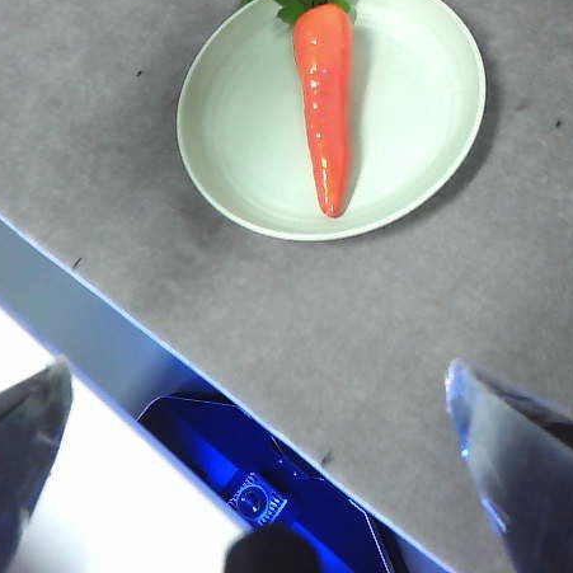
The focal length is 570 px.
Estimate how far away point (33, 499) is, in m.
0.114
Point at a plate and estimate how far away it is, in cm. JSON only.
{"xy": [418, 104], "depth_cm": 37.8}
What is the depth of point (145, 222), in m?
0.404
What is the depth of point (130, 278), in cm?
39.3
